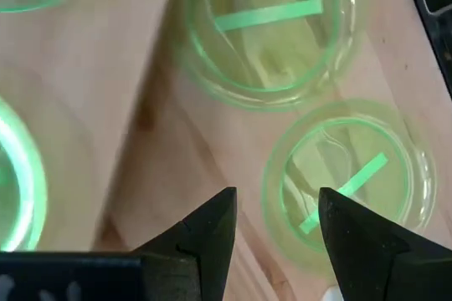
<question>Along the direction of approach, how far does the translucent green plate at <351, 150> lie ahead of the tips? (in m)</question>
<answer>0.14m</answer>
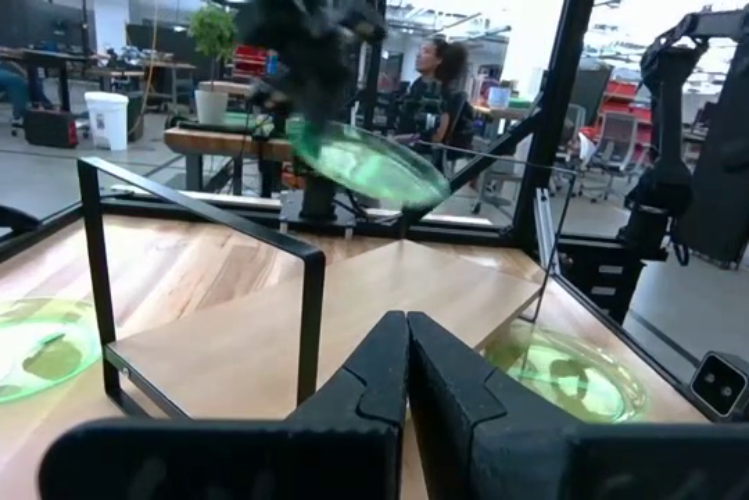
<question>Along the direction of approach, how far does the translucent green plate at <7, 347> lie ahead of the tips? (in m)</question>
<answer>0.24m</answer>
